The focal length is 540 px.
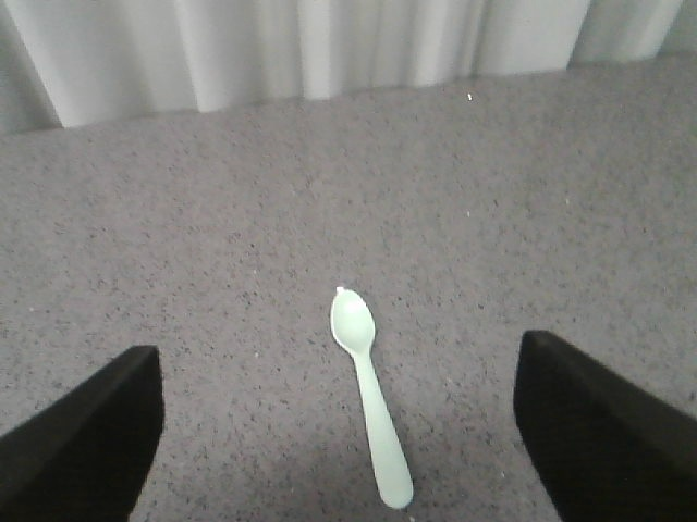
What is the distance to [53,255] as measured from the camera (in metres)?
0.477

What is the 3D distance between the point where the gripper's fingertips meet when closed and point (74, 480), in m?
0.062

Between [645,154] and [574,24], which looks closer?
[645,154]

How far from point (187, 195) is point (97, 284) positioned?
11.7 cm

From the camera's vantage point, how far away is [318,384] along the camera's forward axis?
398 millimetres

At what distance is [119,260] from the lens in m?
0.471

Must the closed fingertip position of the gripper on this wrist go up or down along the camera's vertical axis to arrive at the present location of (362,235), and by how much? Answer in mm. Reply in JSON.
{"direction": "up", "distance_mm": 34}

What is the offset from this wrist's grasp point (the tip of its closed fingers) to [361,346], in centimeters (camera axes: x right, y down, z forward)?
(1.8, 5.0, 28.5)

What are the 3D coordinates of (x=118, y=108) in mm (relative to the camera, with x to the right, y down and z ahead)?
(-243, -146, 605)

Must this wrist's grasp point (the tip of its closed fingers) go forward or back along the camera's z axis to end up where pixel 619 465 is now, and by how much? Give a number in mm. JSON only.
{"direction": "back", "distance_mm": 48}

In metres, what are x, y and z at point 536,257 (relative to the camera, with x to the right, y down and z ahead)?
(0.170, 0.015, 0.465)

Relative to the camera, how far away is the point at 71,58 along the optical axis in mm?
541

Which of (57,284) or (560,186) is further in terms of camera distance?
(560,186)

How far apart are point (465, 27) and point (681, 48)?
0.937ft

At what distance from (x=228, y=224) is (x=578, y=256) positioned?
30.8 cm

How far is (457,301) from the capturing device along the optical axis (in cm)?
43.9

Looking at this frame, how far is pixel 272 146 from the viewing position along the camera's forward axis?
560 mm

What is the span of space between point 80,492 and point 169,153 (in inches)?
20.49

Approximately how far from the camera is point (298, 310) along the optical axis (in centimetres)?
43.6

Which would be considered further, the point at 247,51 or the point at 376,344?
the point at 247,51

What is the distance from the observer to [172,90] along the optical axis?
0.614 metres

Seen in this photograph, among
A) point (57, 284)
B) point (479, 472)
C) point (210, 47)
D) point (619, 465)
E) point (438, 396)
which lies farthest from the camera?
point (210, 47)

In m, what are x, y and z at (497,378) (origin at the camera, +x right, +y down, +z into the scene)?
(0.108, 0.094, 0.367)

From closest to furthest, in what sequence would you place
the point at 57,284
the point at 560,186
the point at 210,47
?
the point at 57,284
the point at 560,186
the point at 210,47

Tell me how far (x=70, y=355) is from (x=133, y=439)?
1.227 ft

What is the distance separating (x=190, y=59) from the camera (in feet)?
1.827

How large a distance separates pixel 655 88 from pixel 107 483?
68.6cm
